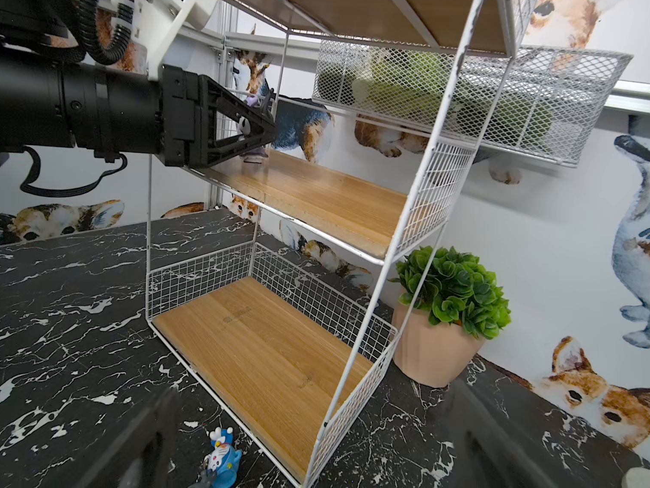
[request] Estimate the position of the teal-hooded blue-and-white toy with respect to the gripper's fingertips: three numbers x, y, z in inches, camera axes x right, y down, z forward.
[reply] (-3.3, 5.8, 6.9)
